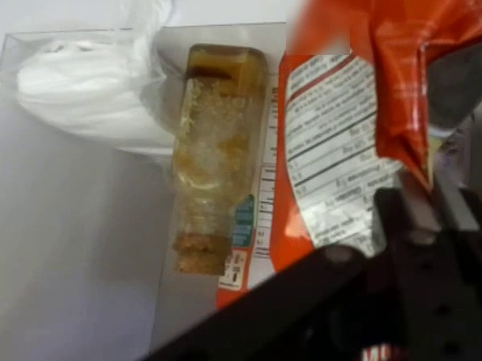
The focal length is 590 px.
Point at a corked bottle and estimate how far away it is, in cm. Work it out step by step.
Position in the image: (225, 77)
Opposite edges: (199, 273), (232, 47)
Span in the image = √((232 − 199)² + (273 − 47)²) = 228 px
Actual span ≈ 11.9 cm
Distance = focal length × actual span ÷ span in the image = 590 × 11.9 ÷ 228 = 30.8 cm
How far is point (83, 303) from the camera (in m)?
0.410
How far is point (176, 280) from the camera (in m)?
0.483
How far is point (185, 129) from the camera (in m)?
0.313
